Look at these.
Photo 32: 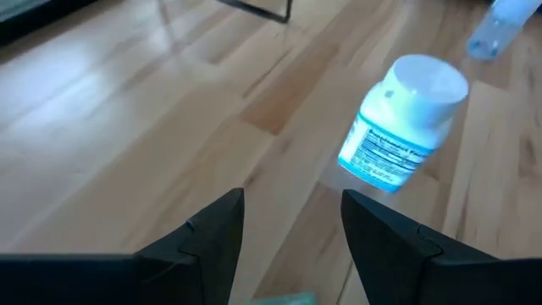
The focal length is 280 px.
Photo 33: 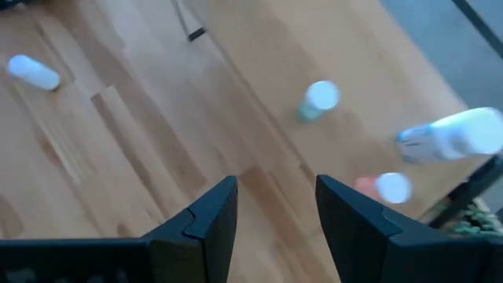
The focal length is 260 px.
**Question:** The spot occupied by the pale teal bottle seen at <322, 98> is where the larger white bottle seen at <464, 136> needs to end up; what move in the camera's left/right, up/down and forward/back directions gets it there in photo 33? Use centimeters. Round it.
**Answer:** Left 11 cm, then up 3 cm, then forward 2 cm

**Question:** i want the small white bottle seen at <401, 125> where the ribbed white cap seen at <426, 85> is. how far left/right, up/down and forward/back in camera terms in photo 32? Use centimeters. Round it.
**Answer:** Right 1 cm, then up 2 cm, then back 1 cm

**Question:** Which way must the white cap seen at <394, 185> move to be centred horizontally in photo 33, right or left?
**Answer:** Left

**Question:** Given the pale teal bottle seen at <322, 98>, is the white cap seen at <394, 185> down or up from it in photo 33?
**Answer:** Down

